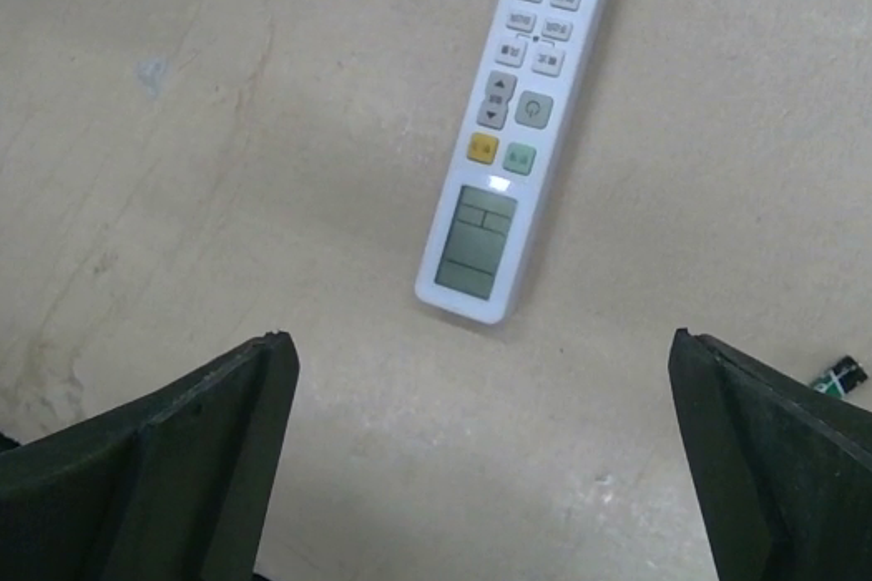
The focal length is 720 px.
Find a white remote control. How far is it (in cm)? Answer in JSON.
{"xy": [538, 45], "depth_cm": 25.5}
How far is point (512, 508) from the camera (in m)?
0.270
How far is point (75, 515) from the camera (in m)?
0.069
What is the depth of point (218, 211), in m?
0.305
